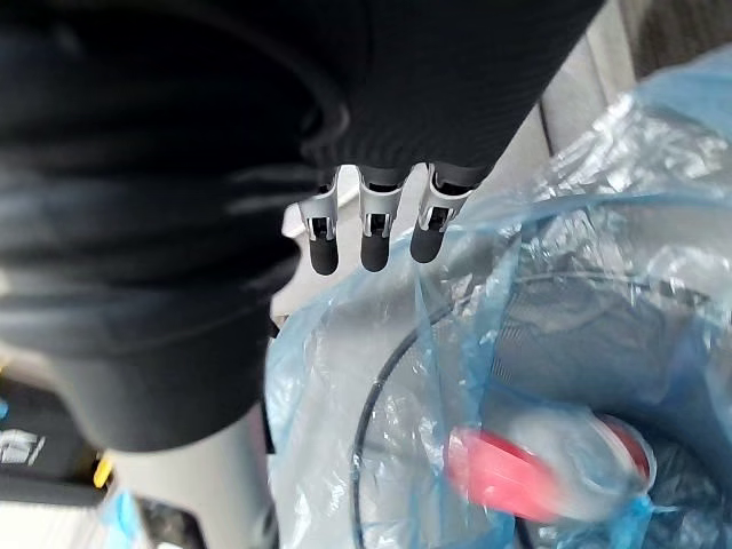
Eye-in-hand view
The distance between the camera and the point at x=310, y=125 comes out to 57 mm.
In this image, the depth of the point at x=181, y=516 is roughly 71 mm.
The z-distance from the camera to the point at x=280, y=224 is 62 mm.
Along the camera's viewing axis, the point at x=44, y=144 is 40 mm out.
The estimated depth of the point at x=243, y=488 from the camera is 76 mm.
